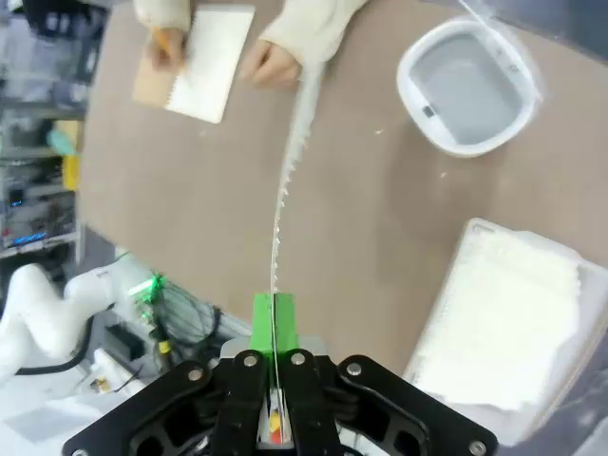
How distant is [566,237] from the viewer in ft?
1.23

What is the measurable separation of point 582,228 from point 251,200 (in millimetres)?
516

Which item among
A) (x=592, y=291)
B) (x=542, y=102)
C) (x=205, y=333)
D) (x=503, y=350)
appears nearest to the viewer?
(x=592, y=291)

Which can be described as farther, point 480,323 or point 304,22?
point 480,323

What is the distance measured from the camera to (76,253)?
2.35m

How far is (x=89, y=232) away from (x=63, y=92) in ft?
3.77

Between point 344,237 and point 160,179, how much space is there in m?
0.40

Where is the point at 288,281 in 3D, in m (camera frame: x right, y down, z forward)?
(-0.026, 0.075, 0.570)

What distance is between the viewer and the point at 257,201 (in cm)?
56.6

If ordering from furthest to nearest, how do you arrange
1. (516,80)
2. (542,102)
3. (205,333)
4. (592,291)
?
1. (205,333)
2. (542,102)
3. (592,291)
4. (516,80)

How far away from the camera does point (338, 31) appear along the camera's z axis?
1.380 feet

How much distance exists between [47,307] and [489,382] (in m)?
0.89

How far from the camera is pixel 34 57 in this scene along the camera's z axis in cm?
149.3

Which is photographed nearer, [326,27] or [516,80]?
[516,80]

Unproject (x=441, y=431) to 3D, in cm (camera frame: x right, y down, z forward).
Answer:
(3.5, 5.0, 7.3)

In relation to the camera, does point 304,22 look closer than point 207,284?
Yes

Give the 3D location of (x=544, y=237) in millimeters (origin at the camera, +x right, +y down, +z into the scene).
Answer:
(325, 2, 388)

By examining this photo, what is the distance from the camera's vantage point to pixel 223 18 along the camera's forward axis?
1.729 ft

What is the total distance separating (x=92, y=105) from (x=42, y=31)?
1.69 metres

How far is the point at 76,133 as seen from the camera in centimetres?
163.2

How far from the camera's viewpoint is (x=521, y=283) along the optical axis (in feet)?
1.31

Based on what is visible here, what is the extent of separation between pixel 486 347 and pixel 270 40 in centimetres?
50.8

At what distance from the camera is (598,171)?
13.26 inches
